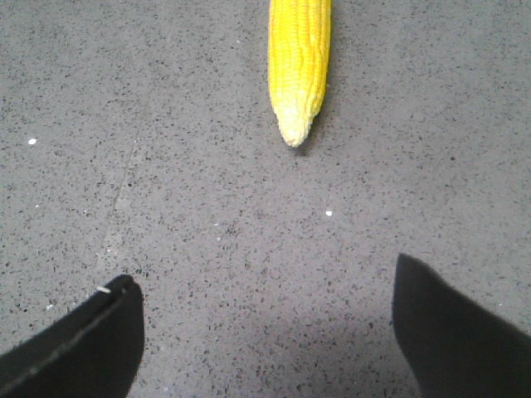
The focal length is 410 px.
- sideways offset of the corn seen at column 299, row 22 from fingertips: Right: 2.3cm.
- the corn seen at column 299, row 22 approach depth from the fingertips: 23.7cm.
